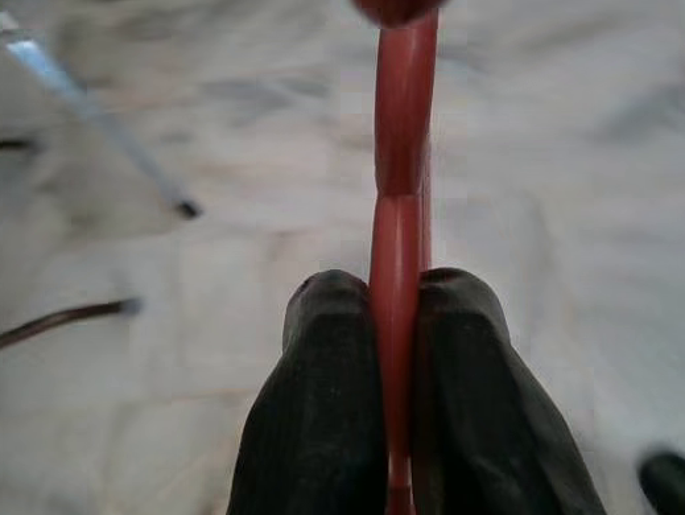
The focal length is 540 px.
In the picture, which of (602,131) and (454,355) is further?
(602,131)

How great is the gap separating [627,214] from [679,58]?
310 mm

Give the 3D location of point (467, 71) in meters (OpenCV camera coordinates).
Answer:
(0.226, -0.334, 0.964)

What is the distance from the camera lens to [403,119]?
77mm

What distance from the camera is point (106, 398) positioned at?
2.773ft

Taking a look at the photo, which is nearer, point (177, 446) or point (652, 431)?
point (652, 431)

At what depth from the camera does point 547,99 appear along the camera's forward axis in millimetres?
906

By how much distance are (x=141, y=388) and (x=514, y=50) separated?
2.822 ft

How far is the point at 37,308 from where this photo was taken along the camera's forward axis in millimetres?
931

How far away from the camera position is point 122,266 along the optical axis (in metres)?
0.931

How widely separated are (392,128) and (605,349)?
737 millimetres

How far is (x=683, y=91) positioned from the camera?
870 millimetres

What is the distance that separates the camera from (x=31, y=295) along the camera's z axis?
94.6cm

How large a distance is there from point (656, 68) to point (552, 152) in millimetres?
241

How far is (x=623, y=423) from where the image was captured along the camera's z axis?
2.177 ft

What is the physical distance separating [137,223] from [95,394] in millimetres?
301

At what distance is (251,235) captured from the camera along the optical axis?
2.961 feet

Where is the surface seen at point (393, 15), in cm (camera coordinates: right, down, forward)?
(0.6, -3.0, 6.6)

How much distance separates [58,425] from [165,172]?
47.0 centimetres

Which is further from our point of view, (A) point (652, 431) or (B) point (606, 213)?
(B) point (606, 213)

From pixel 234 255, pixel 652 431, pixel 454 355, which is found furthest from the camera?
pixel 234 255

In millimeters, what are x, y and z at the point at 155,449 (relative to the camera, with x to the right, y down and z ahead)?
(-281, 288, 801)

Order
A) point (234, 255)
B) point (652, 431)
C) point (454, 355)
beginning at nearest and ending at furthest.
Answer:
point (454, 355), point (652, 431), point (234, 255)
